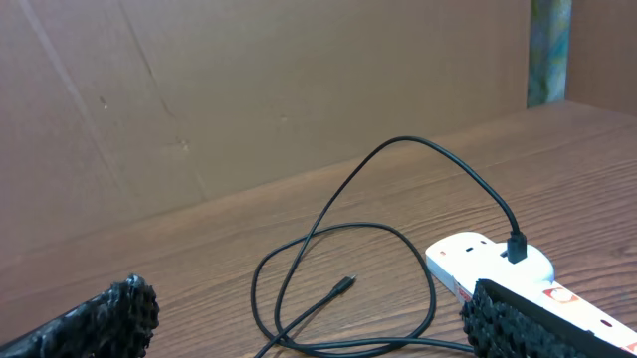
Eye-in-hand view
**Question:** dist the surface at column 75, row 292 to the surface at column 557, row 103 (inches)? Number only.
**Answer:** 35.2

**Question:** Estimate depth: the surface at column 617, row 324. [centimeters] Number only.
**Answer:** 20.8

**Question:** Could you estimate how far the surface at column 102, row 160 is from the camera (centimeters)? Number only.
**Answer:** 59.1

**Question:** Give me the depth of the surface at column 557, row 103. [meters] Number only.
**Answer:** 0.610

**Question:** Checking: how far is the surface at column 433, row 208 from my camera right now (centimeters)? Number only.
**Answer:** 42.7

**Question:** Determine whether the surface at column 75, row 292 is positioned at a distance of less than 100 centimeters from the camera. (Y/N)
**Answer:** Y.

